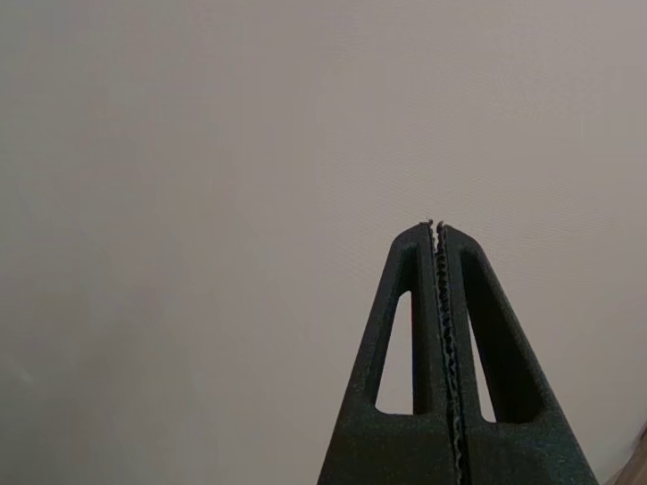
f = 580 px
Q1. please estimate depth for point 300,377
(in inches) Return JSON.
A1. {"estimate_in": 24.4}

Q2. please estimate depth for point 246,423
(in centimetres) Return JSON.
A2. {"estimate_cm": 67.5}

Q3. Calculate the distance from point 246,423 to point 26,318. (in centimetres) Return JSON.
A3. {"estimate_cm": 25.9}

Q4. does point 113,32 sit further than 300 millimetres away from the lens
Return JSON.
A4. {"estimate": true}

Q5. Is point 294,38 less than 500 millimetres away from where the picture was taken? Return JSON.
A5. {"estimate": true}

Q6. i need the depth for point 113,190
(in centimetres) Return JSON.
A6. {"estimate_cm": 48.0}

